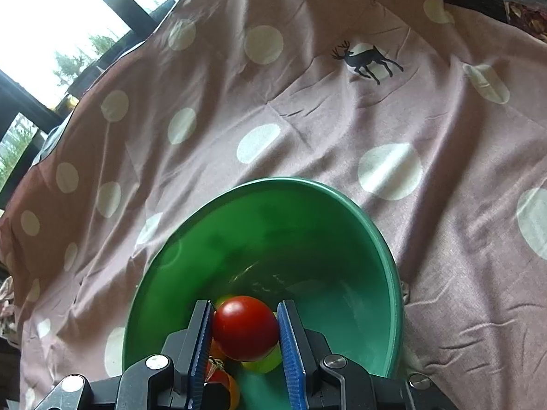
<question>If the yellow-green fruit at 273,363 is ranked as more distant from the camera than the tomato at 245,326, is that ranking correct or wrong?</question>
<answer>Correct</answer>
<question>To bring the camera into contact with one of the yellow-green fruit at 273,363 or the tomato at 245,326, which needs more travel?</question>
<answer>The yellow-green fruit</answer>
